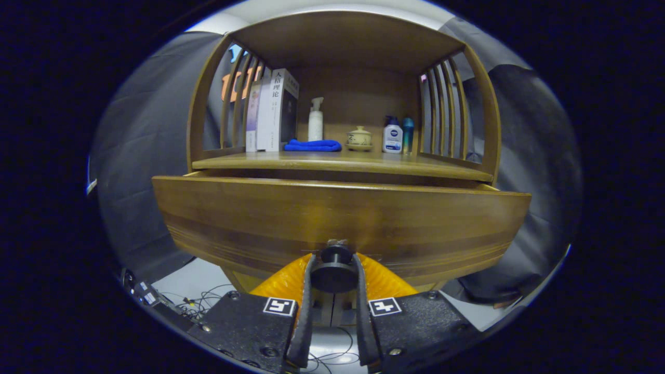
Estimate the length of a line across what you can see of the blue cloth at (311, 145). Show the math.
Physical size ≈ 13.8 cm
Edges: (285, 145), (341, 145)
Size in pixels = 341 - 285 = 56 px
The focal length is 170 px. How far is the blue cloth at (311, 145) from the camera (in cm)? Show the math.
Depth = focal length × physical size / size in pixels = 170 × 13.8 / 56 = 41.9 cm
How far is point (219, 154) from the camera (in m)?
0.293
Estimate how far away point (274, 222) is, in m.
0.140
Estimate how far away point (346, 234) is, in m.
0.141
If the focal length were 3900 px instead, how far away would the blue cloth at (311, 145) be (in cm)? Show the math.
Depth = focal length × physical size / size in pixels = 3900 × 13.8 / 56 = 961.1 cm
